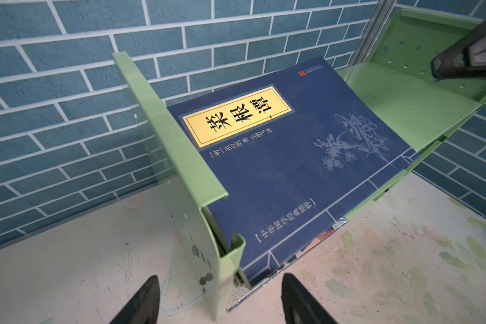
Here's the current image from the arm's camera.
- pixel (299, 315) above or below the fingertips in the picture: below
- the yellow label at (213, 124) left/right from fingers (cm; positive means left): +0.3
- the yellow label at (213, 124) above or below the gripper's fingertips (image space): above
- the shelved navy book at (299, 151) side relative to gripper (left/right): right
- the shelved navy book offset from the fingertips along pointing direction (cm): 7.1
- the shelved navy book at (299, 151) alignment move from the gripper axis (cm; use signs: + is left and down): (-6.3, -4.2)
